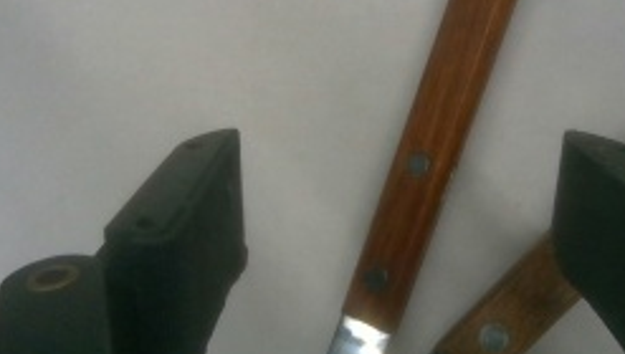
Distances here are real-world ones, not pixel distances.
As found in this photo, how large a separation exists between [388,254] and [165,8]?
0.095 metres

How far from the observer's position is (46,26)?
0.165 metres

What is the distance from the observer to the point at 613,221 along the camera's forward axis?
0.256ft

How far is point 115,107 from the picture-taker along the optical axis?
15.6 centimetres

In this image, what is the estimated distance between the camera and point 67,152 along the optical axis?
156mm

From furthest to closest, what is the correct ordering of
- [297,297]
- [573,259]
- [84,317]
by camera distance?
[297,297]
[573,259]
[84,317]

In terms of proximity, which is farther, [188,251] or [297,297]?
[297,297]

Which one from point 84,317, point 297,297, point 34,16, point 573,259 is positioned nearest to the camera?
point 84,317

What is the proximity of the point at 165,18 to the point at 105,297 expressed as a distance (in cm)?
11.2

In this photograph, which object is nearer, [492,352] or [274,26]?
[492,352]

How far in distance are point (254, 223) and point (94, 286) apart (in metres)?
0.078

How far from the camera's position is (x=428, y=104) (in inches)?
5.03

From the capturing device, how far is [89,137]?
0.156 m

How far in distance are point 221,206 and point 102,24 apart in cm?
10.0

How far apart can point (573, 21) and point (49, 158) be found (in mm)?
146

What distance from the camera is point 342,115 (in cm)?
14.3

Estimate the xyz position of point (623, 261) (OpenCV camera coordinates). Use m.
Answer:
(0.044, 0.012, 0.076)

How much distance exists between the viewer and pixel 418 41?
0.142 meters

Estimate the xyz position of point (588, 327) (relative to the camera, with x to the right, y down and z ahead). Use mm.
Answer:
(63, 34, 124)

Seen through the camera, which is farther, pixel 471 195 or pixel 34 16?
pixel 34 16

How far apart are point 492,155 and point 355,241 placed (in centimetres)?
4.0

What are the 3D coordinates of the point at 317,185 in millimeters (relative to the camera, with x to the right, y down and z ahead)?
(2, 2, 141)

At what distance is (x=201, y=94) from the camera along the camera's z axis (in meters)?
0.151
